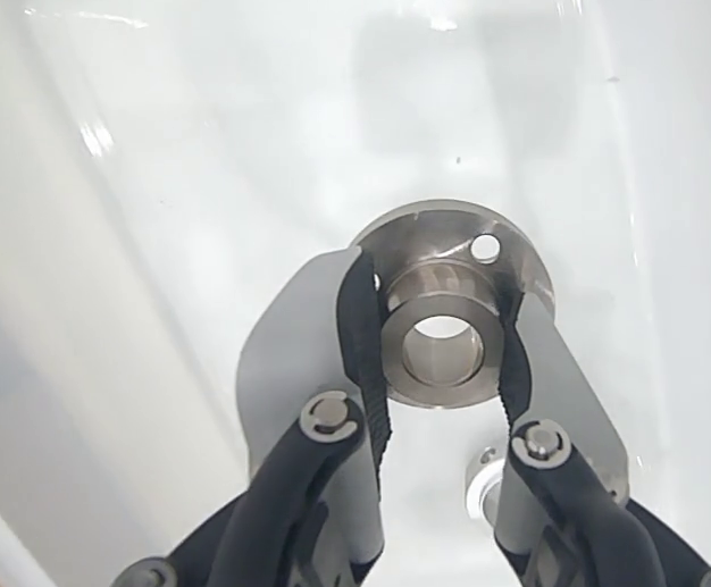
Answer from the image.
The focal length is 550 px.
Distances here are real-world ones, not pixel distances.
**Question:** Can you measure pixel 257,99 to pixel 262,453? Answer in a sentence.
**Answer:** It's about 12.9 cm.

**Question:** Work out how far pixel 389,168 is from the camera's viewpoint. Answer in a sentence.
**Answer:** I'd say 18.3 cm.

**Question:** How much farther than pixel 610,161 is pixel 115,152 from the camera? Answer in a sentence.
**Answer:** Pixel 115,152 is 3.3 cm farther back.

